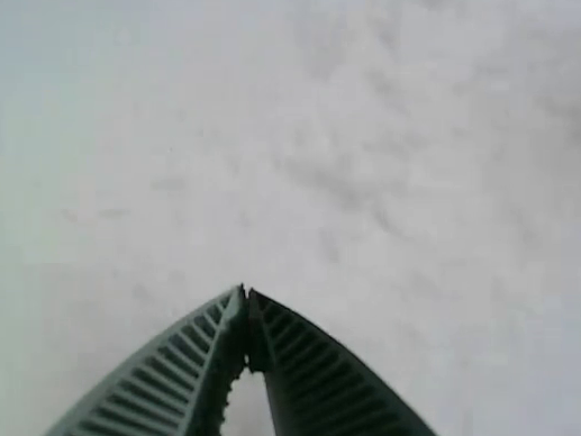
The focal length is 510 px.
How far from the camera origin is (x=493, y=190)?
158mm

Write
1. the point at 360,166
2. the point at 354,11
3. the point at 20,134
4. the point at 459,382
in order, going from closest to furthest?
the point at 459,382 → the point at 360,166 → the point at 354,11 → the point at 20,134

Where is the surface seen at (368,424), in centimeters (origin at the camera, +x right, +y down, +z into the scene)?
(1.3, 3.5, 8.8)

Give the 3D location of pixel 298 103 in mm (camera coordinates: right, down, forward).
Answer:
(3, -43, 192)

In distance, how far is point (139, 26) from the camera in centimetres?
23.6

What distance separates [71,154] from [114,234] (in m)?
0.049

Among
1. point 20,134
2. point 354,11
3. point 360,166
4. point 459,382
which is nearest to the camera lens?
point 459,382

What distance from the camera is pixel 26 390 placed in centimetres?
19.0

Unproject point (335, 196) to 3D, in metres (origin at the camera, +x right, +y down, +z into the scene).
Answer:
(0.015, -0.008, 0.175)

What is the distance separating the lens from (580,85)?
16.0cm

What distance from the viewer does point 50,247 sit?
0.686 ft

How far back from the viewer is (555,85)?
6.41 inches

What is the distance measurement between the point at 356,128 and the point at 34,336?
5.78 inches

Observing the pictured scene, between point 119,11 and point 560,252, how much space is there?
21.7 centimetres

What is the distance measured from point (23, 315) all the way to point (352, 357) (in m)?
0.155

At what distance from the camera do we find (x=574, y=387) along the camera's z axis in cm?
13.5

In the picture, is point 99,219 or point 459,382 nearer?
point 459,382

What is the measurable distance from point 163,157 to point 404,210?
0.327 ft

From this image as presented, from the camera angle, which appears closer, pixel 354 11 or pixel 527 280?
pixel 527 280

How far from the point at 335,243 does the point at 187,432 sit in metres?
0.095

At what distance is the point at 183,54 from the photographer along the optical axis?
221mm

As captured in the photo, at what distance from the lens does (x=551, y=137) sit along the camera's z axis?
0.518 ft

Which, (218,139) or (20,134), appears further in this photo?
(20,134)
